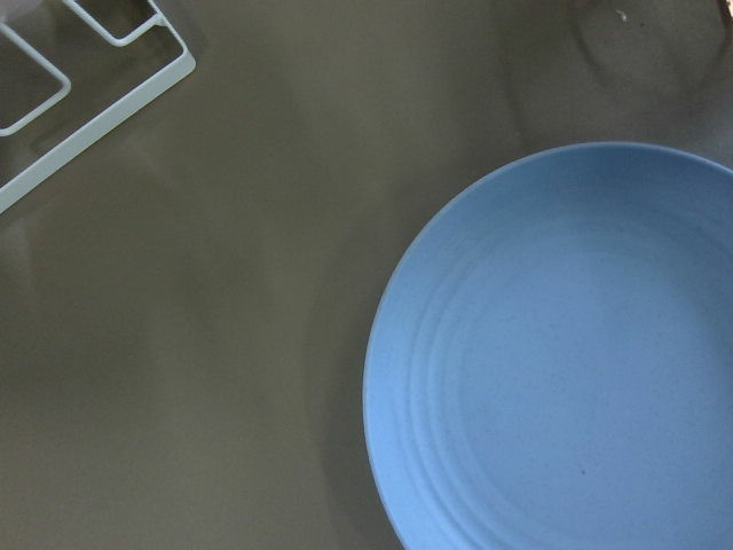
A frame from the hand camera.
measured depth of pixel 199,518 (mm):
249
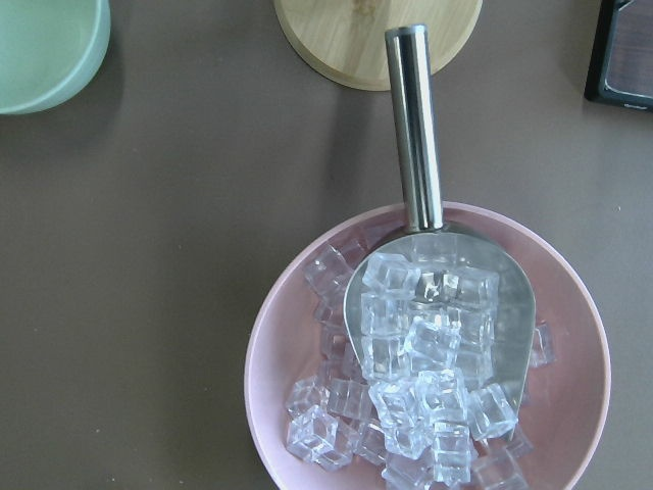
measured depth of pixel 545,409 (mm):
300
